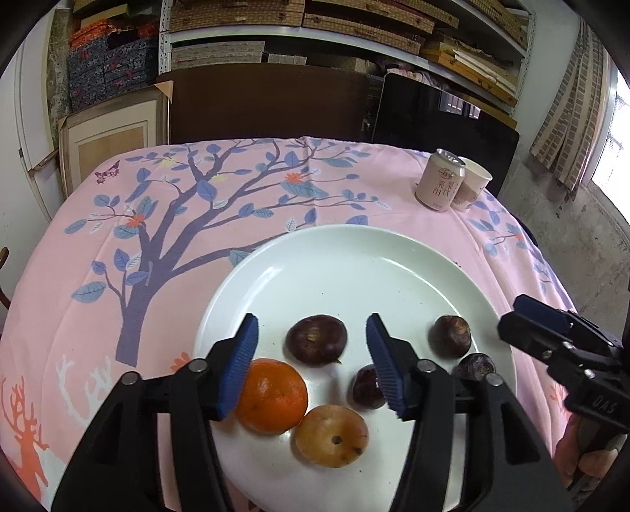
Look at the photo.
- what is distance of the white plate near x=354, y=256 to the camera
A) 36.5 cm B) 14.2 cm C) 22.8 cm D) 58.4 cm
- C
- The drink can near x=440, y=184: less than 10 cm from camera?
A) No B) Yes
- A
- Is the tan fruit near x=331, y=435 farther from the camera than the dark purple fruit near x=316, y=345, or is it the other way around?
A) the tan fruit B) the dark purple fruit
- B
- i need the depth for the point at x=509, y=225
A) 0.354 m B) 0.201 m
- A
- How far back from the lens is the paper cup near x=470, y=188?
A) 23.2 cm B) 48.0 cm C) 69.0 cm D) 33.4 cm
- D
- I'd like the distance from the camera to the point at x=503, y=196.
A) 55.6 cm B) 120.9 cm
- B
